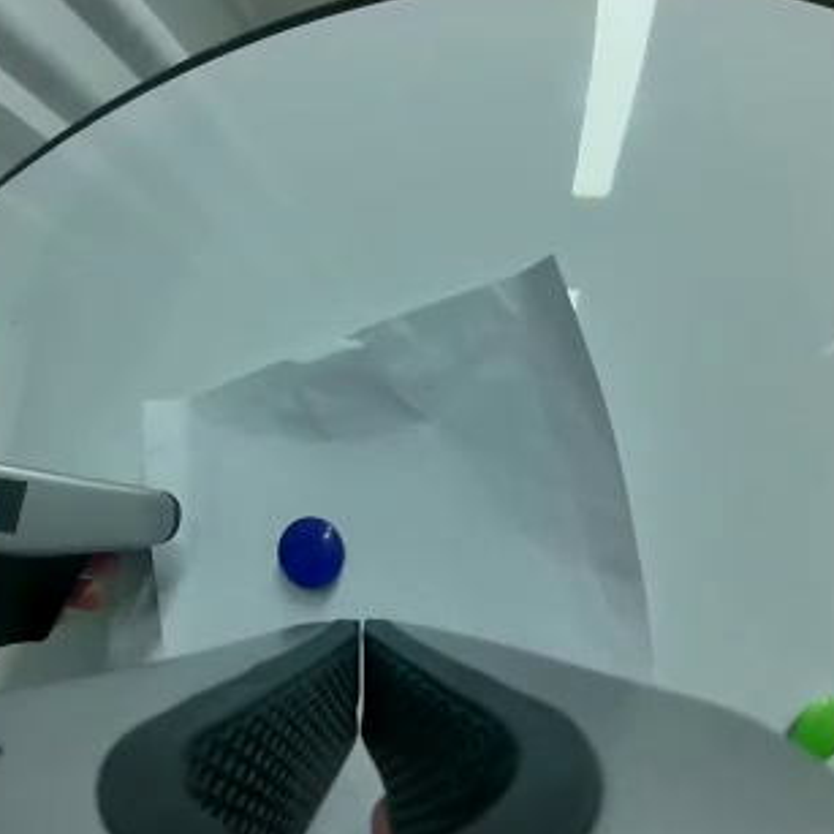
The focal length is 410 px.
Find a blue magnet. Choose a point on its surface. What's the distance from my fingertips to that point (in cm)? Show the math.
Where the fingertips would meet: pixel (334, 602), depth: about 10.7 cm
Blue magnet: pixel (313, 552), depth: about 16.1 cm
Forward = object depth - fingertip depth = 16.1 - 10.7 = 5.4 cm
Right of the fingertips: about -1.2 cm
Down from the fingertips: about 0.5 cm
Distance = sqrt(forward^2 + right^2 + down^2) = sqrt(5.4^2 + (-1.2)^2 + 0.5^2) = 5.6 cm
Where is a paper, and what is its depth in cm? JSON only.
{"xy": [438, 444], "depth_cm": 16.2}
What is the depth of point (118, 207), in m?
0.283
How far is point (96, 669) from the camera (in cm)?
19.2
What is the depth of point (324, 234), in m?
0.206
